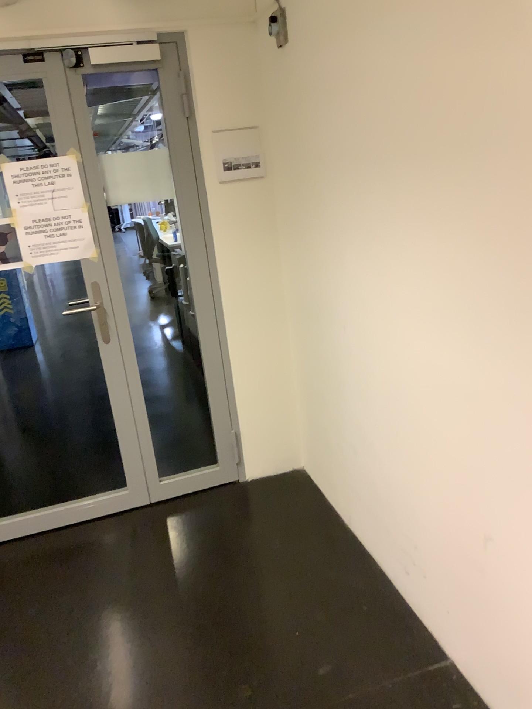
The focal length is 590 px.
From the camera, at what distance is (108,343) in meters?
2.68

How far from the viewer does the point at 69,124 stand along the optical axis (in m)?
2.40

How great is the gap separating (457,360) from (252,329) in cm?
146

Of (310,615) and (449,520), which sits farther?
(310,615)

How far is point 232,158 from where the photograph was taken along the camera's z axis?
2609mm

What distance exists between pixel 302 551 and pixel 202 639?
1.88 ft

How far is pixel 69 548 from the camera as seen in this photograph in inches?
104

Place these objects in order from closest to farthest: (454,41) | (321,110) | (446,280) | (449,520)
1. (454,41)
2. (446,280)
3. (449,520)
4. (321,110)

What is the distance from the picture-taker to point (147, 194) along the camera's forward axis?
8.57ft

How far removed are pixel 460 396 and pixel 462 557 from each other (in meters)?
0.49

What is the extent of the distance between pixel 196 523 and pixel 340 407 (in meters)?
0.91

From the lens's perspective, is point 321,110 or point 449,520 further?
point 321,110

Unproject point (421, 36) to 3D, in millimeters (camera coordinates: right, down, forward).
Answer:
(370, -735, 1390)

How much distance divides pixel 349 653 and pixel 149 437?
2.00m

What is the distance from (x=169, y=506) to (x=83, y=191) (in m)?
1.53

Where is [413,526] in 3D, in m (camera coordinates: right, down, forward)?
(0.49, 0.59, 1.94)

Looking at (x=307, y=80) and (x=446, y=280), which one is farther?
(x=307, y=80)

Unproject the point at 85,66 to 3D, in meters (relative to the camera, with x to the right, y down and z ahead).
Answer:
(-0.72, -1.13, 2.37)

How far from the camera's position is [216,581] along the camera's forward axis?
2334 millimetres

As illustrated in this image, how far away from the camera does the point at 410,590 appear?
6.73 feet

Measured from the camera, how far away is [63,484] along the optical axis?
10.2 feet

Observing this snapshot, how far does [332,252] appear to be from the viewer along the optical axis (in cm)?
217

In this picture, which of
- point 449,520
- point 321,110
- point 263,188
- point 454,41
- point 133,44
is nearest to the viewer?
point 454,41
